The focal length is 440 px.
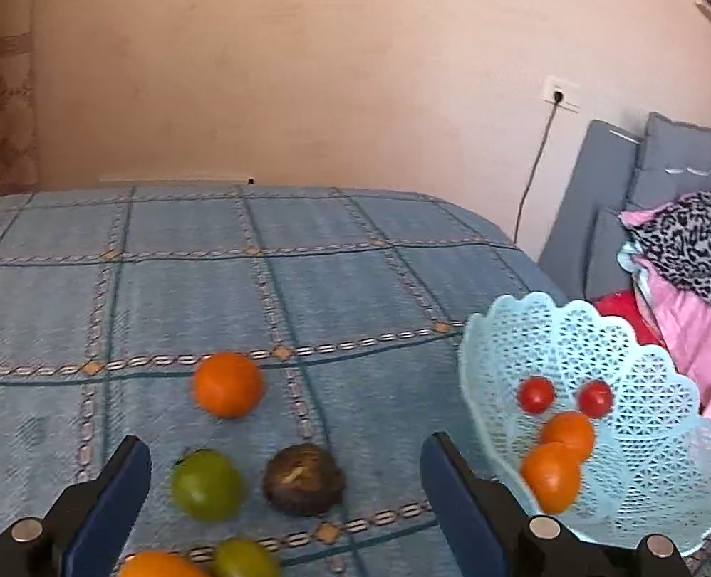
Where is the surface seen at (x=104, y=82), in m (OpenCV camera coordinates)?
(-0.582, -0.521, 0.853)

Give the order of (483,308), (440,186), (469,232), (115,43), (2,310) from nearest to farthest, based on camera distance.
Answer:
1. (2,310)
2. (483,308)
3. (469,232)
4. (115,43)
5. (440,186)

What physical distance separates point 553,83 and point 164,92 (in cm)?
116.6

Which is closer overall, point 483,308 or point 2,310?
point 2,310

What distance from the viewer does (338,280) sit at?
371mm

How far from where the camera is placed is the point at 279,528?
19.0 centimetres

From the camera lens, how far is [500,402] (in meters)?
0.282

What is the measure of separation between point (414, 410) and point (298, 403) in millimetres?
75

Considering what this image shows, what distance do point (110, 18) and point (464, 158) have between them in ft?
3.491

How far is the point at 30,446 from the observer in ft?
0.584

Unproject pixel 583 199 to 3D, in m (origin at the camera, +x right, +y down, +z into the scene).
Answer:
(0.836, -0.331, 1.417)

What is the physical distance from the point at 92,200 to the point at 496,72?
3.860 ft

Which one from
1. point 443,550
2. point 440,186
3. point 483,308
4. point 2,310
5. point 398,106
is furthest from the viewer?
point 440,186

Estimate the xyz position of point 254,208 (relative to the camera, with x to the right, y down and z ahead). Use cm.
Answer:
(-10.7, -8.7, 46.0)

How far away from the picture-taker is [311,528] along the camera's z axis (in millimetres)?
194

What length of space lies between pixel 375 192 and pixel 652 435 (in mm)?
423

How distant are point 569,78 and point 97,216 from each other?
4.749 ft

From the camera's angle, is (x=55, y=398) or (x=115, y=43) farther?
(x=115, y=43)

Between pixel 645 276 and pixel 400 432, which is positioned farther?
pixel 645 276

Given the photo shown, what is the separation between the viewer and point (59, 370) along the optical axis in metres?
0.224

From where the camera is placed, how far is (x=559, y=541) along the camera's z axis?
0.221 feet

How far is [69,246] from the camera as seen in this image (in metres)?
0.328

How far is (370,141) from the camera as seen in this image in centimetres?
118.2
